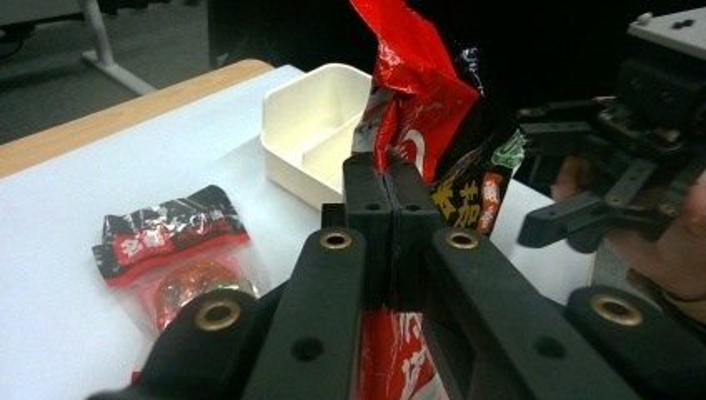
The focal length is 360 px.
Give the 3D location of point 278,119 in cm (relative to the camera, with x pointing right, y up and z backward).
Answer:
(-7.7, 8.4, -37.4)

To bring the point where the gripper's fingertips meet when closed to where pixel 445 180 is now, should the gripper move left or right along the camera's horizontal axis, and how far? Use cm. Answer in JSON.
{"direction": "right", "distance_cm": 3.0}

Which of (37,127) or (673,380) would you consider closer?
(673,380)

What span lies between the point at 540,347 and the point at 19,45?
88.92 inches

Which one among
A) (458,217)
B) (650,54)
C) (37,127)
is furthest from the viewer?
(37,127)

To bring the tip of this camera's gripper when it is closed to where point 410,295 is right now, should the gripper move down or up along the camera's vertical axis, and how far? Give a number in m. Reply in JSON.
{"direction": "down", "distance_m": 0.028}

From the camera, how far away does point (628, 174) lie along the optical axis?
0.631 ft

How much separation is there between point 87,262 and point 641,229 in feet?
1.249

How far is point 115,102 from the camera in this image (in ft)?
4.830

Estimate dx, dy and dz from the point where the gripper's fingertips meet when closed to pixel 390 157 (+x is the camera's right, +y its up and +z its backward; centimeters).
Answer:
(0.7, 0.9, -0.5)

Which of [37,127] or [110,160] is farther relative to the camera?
[37,127]

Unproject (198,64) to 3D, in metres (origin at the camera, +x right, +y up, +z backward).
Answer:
(-0.768, 0.678, -1.792)

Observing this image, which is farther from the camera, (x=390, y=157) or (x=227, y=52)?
(x=227, y=52)

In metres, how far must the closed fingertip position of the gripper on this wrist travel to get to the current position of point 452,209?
0.053

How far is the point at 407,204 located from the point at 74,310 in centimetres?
29.1

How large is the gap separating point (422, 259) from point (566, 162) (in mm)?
212

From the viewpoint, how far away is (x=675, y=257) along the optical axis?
0.736ft

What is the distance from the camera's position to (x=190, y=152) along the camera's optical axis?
40.2 centimetres

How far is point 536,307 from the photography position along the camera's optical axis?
0.055 meters

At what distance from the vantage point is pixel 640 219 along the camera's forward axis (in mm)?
181

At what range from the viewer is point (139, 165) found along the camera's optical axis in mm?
373

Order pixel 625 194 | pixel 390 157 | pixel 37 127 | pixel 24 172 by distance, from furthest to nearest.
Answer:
pixel 37 127 → pixel 24 172 → pixel 625 194 → pixel 390 157

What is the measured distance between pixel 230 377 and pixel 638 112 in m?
0.266

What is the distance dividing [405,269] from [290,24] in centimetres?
131.1

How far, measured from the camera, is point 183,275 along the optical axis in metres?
0.276

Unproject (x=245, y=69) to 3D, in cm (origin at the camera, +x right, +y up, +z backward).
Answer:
(-17.3, 21.1, -58.1)

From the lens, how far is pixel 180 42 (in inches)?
75.46
